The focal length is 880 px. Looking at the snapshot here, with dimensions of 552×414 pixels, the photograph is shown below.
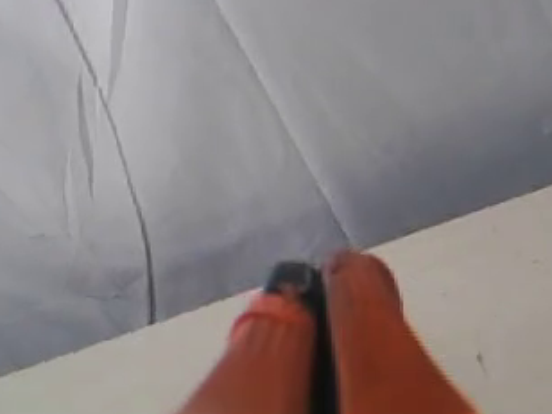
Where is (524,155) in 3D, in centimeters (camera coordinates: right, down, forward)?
(21.7, -4.5, 76.4)

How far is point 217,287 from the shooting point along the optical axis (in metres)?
0.89

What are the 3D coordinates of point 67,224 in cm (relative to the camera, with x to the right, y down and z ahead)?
(-20.0, 1.6, 87.7)

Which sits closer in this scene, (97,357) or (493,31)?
(493,31)

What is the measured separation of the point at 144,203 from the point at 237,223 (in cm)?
9.0

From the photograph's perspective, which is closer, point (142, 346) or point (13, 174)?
point (142, 346)

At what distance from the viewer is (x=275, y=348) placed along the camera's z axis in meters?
0.09

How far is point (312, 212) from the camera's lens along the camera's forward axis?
82.8cm

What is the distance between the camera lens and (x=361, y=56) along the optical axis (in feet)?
2.43

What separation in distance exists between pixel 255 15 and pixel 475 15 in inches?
7.27

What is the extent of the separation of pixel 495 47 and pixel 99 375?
0.43m

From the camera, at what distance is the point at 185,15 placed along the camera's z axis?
0.74 m

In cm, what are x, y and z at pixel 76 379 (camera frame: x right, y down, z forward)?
(-16.9, 14.3, 79.4)

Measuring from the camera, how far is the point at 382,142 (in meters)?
0.78

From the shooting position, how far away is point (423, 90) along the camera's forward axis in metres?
0.75

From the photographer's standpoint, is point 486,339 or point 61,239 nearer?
point 486,339

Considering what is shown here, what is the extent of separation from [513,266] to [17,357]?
567mm

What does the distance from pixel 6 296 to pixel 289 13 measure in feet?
1.40

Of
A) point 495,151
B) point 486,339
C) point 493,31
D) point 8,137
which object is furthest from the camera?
point 8,137

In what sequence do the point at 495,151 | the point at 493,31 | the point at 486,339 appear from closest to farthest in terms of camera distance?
the point at 486,339 → the point at 493,31 → the point at 495,151

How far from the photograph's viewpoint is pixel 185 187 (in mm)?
835

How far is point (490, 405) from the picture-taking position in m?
0.53

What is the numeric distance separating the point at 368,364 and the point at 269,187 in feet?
2.40
